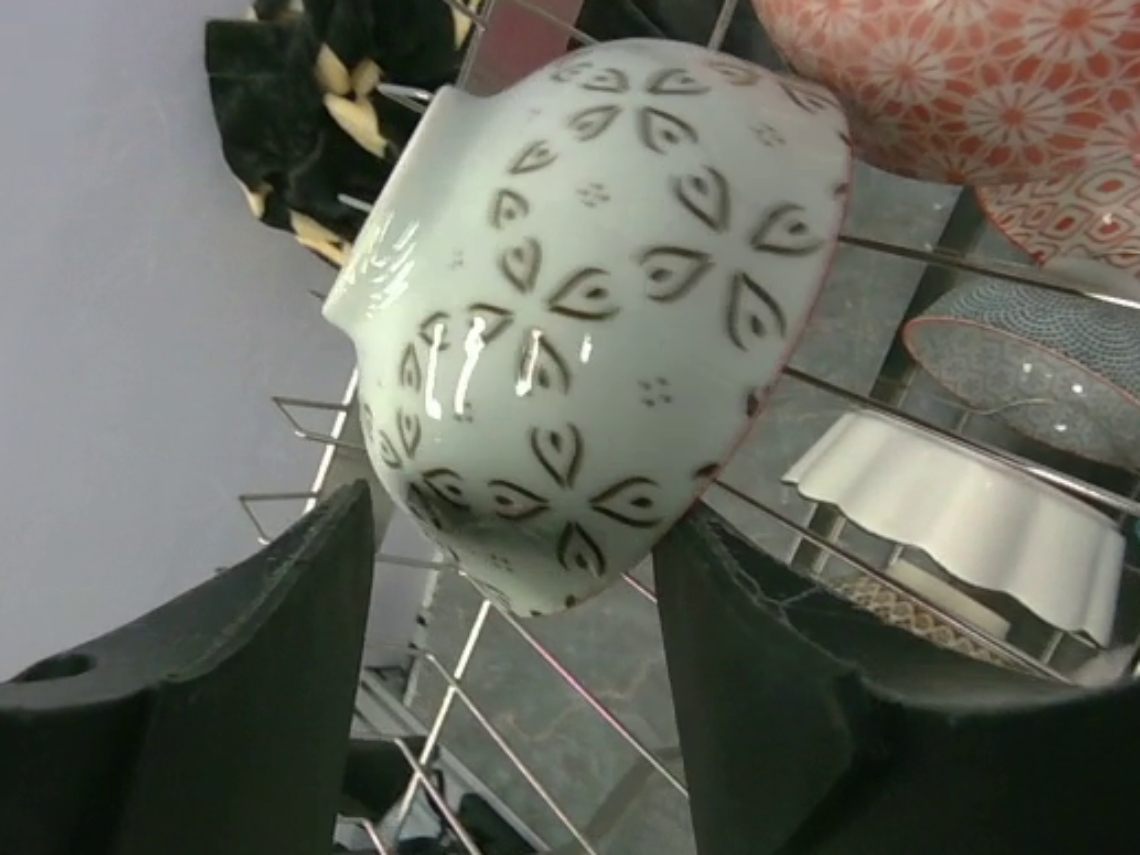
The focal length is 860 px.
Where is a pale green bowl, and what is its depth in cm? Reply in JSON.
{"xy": [589, 325], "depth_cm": 11.6}
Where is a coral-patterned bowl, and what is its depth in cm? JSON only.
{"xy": [986, 16], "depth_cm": 12.8}
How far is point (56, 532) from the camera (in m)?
0.71
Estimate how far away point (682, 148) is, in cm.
11.7
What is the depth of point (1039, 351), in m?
0.33
